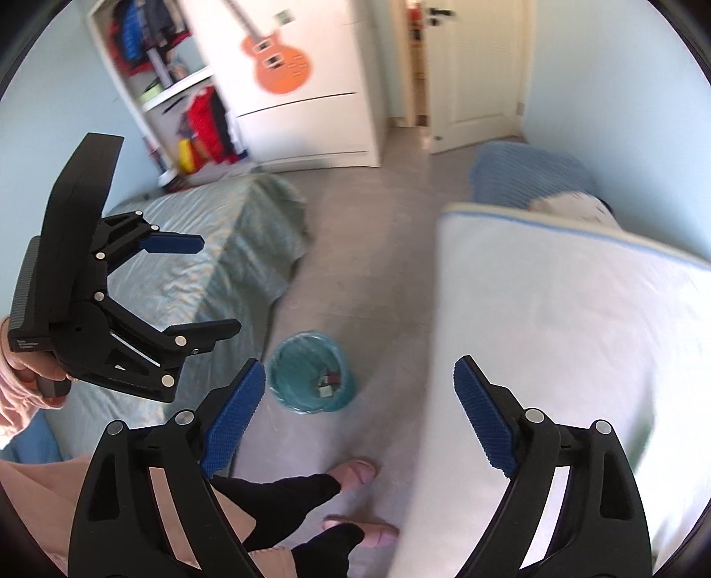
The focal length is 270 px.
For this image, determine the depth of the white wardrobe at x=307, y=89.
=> 1151 mm.
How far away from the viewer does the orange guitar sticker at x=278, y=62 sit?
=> 1006 mm.
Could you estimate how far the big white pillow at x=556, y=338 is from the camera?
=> 209 mm.
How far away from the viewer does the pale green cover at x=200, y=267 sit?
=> 748 mm.
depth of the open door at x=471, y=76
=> 1114 mm.
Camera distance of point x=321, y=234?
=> 1317 mm.
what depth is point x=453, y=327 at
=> 235 mm.
